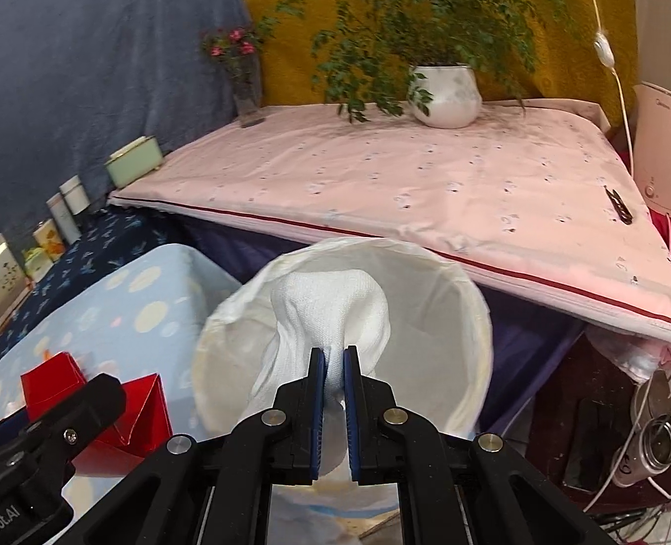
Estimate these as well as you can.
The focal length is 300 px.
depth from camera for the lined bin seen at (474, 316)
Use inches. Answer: 8.6 inches
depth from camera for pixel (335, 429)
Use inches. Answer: 5.1 inches
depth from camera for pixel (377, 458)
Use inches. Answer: 2.7 inches
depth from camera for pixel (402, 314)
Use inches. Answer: 13.6 inches
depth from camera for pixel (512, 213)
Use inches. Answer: 11.4 inches
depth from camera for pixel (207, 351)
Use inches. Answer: 9.9 inches
